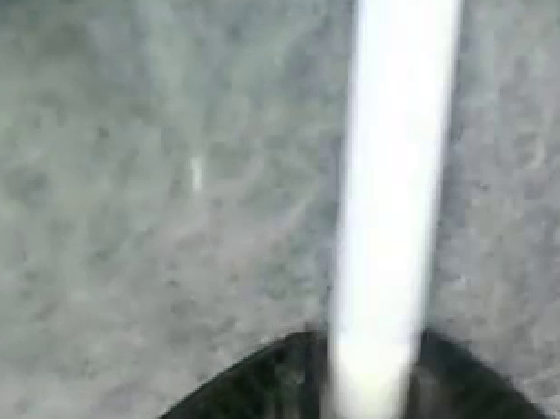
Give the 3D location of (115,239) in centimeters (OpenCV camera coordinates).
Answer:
(-2.1, 0.4, 11.1)

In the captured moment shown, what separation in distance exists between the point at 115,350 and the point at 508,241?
0.189 ft

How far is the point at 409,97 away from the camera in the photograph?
0.106 meters

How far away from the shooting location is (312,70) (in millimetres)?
107

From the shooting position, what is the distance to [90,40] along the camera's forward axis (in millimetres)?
103

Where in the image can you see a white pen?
(405,64)

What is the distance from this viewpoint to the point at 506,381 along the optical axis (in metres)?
0.115

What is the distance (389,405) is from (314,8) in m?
0.058

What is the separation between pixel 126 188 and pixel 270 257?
0.069 ft

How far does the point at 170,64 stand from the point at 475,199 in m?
0.046

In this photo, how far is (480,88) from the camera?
0.112 metres

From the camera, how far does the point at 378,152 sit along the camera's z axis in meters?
0.108

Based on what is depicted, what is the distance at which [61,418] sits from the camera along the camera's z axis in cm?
11.8

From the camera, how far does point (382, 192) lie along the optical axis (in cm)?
11.0

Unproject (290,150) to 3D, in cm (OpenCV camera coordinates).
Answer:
(0.1, -0.8, 11.0)
